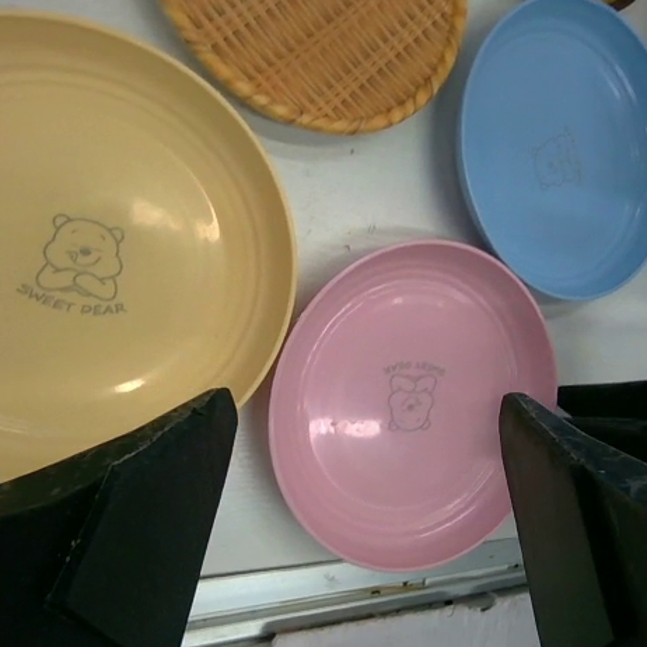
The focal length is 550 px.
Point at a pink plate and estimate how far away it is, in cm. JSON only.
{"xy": [402, 357], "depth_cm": 34.4}
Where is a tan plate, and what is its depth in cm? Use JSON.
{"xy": [122, 241], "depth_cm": 26.6}
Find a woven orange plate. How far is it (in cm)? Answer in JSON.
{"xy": [334, 66], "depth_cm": 29.2}
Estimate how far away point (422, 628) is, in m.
0.368
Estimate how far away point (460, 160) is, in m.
0.326
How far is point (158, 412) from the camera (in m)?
0.281
